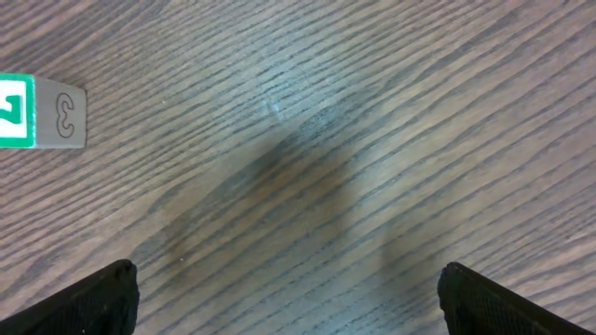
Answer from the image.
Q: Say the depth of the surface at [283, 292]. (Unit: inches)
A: It's 6.1 inches away.
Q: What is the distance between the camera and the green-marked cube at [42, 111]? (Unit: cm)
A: 12.5 centimetres, roughly.
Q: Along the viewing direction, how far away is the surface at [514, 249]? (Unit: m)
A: That's 0.156 metres.
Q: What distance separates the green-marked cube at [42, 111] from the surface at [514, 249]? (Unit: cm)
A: About 23.2 centimetres apart.
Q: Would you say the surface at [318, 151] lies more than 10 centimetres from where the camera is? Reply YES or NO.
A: YES.
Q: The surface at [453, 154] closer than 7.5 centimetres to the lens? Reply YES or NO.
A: NO.
